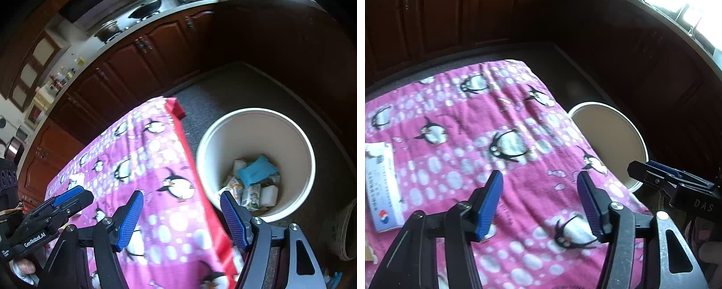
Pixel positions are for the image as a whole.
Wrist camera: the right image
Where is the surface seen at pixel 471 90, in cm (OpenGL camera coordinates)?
(-12.1, 9.2, -24.9)

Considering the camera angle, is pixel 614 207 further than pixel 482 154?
No

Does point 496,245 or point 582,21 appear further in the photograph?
point 582,21

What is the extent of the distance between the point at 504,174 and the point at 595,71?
1.20 meters

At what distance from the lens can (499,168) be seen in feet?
0.66

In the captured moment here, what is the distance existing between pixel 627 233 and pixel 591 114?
17.43 inches

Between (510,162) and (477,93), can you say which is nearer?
(510,162)

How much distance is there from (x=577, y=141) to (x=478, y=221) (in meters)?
0.21

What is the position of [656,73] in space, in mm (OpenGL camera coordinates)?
(680, 415, -737)

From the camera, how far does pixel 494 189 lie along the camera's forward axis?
0.325 feet

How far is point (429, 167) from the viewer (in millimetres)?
175

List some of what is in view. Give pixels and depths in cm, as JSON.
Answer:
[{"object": "pink penguin-print cloth", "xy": [488, 110], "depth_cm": 23.8}]

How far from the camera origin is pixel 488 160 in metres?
0.20

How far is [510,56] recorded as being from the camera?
3.856 ft

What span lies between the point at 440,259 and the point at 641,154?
1.683 feet

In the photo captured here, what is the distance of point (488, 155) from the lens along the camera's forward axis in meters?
0.20

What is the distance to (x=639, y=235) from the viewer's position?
6.4 centimetres

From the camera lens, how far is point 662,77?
72.2 centimetres
